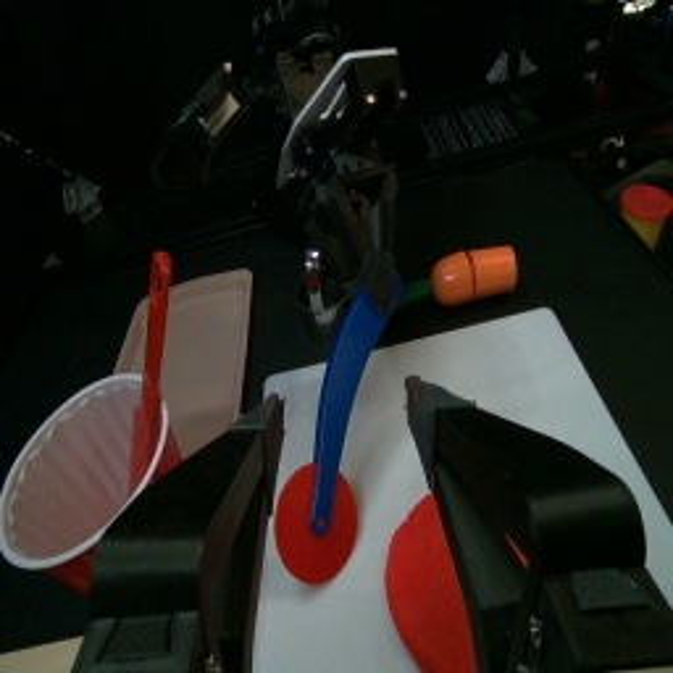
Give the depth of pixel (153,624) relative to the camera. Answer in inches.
around 2.7 in
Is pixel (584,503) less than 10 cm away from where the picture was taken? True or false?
true
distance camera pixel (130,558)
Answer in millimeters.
around 70 mm
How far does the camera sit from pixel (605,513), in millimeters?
around 72 mm
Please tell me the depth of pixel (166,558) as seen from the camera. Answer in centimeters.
around 7.0 cm
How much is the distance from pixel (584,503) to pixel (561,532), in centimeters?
around 0.6 cm
